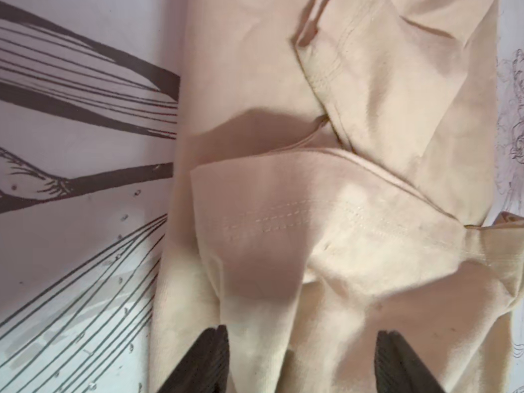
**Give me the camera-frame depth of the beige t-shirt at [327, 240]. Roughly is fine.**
about 5 inches

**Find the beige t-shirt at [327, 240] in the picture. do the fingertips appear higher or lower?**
lower

